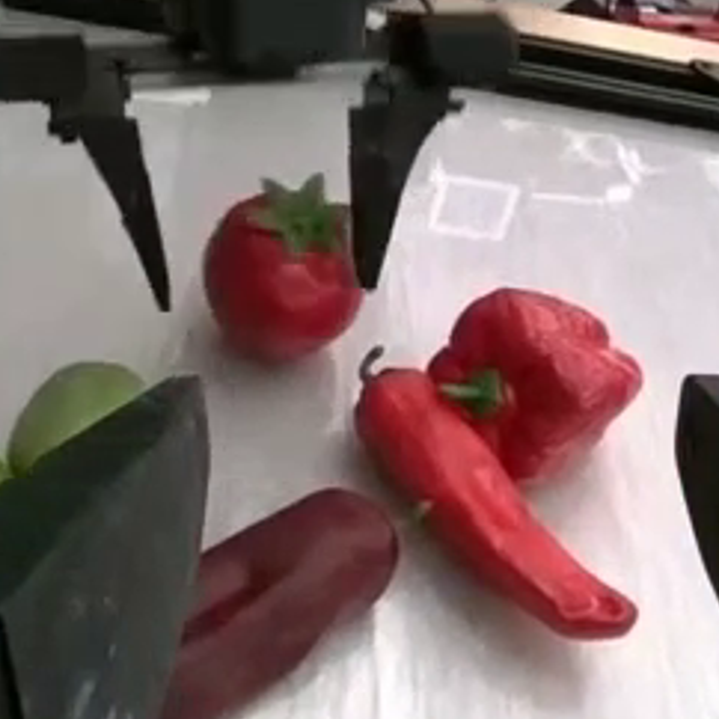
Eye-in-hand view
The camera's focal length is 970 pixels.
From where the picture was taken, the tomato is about 363 millimetres away.
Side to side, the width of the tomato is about 58 millimetres.
